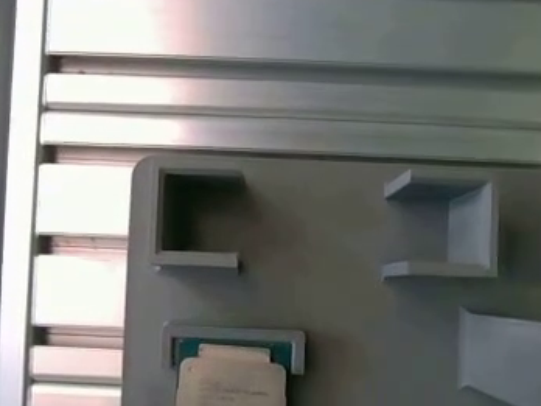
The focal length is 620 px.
measured depth of the spot at pixel (471, 308): 10.3 in
the spot at pixel (39, 128) depth estimate: 10.7 in
spatial distance the spot at pixel (39, 128) to the spot at pixel (380, 42): 6.1 in
the spot at pixel (303, 21) z distance from camera: 11.1 in
the spot at pixel (380, 42) depth from viewpoint: 11.1 in
